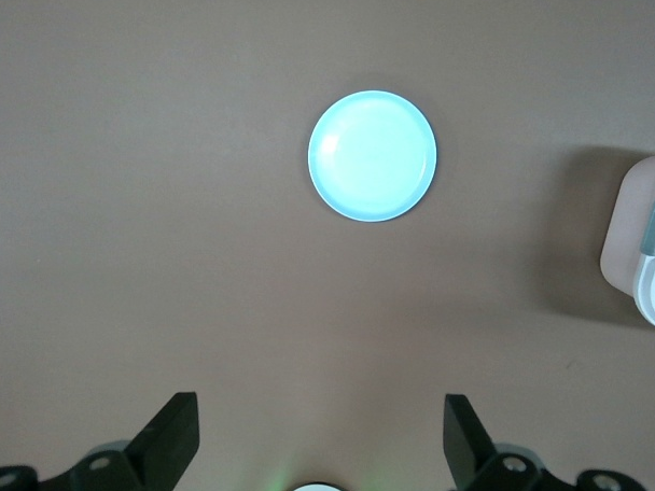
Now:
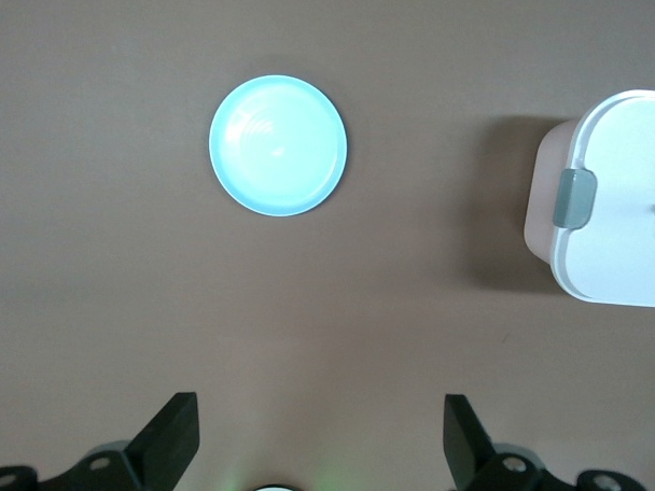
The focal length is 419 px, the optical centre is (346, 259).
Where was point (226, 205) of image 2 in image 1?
[315, 206]
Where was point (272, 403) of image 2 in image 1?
[331, 400]
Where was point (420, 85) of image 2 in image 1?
[511, 110]
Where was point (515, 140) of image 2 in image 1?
[599, 170]
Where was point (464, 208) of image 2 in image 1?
[542, 231]
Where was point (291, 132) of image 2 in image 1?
[384, 144]
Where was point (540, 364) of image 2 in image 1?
[603, 395]
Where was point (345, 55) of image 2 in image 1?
[443, 77]
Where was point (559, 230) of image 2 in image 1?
[646, 258]
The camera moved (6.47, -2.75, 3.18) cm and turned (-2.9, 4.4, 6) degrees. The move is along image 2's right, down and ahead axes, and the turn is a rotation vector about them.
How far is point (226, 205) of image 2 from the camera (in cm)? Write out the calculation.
Match in image 1: (315, 206)
Lens distortion: small
Corrected for the turn = (315, 206) rotated by (2.9, -4.4, -6) degrees = (275, 189)
Shift in x = 275 - 226 = 49 px
Pixels from centre = 275 - 346 = -71 px
Depth = (focal length × move right - pixels from centre × move ahead) / shift = (419 × 6.47 - (-71) × 3.18) / 49 = (2710.93 - (-225.78)) / 49 = 2936.71 / 49 = 59.9 cm
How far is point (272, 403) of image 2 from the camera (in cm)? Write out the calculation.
Match in image 1: (331, 400)
Lens distortion: small
Corrected for the turn = (331, 400) rotated by (2.9, -4.4, -6) degrees = (313, 380)
Shift in x = 313 - 272 = 41 px
Pixels from centre = 313 - 346 = -33 px
Depth = (focal length × move right - pixels from centre × move ahead) / shift = (419 × 6.47 - (-33) × 3.18) / 41 = (2710.93 - (-104.94)) / 41 = 2815.87 / 41 = 68.7 cm
